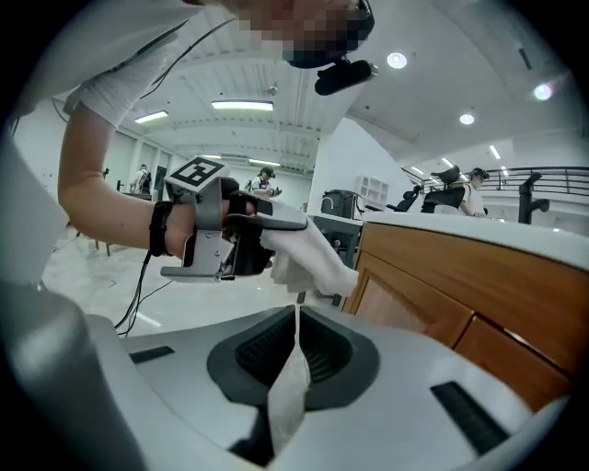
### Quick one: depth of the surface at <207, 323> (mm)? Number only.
746

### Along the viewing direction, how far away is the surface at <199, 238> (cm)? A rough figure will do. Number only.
13

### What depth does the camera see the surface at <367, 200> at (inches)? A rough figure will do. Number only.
148

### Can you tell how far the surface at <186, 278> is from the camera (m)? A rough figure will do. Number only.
0.12

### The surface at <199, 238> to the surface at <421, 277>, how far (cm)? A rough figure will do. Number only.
30

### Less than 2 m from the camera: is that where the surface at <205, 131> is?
No

